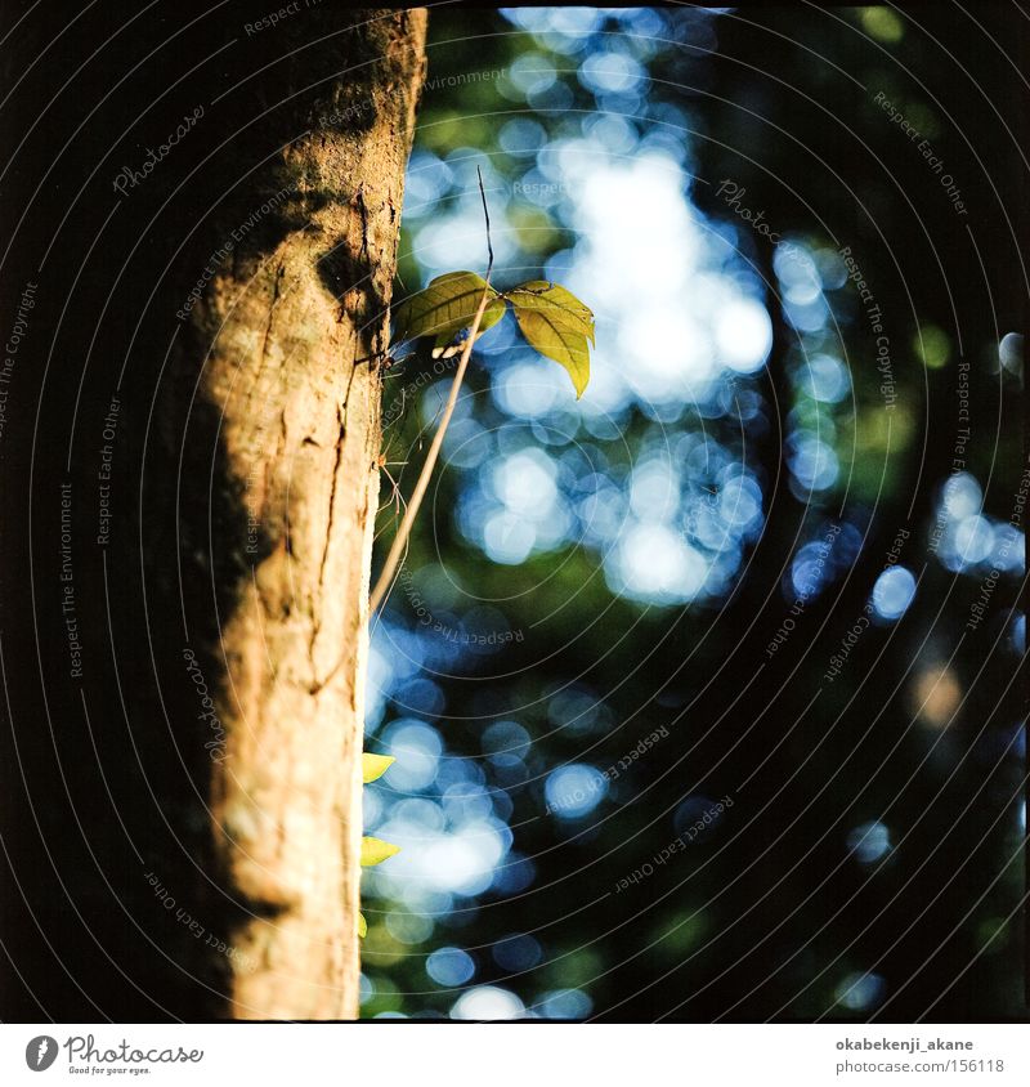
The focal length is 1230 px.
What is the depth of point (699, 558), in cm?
69.9
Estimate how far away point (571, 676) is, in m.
0.754
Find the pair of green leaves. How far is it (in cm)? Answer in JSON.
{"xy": [529, 308], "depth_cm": 56.2}
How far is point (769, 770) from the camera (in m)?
0.721
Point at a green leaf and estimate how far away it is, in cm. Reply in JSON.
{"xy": [447, 308], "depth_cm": 54.7}
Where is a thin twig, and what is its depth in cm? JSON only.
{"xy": [438, 434], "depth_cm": 56.5}
